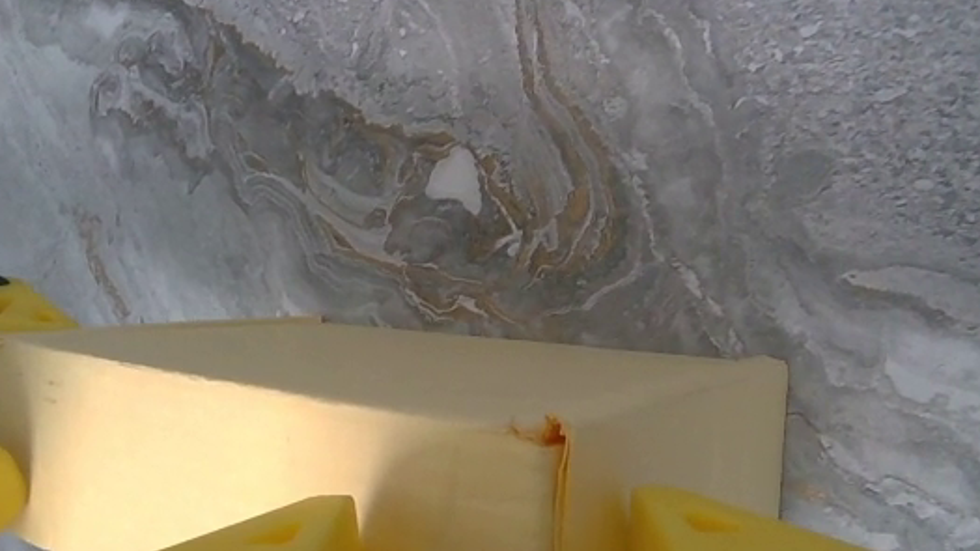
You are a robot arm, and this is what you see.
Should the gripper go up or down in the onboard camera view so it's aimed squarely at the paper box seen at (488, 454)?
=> Move up in the image.
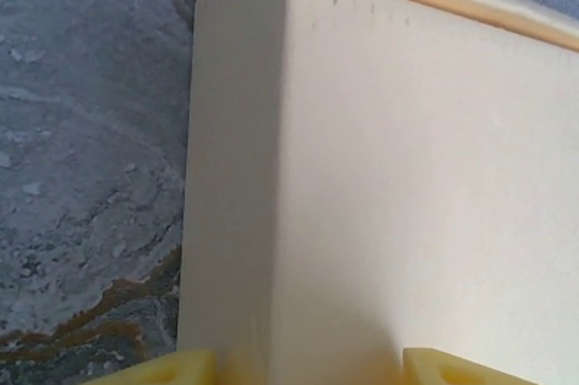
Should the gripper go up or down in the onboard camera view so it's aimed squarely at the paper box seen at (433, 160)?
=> Move up in the image.
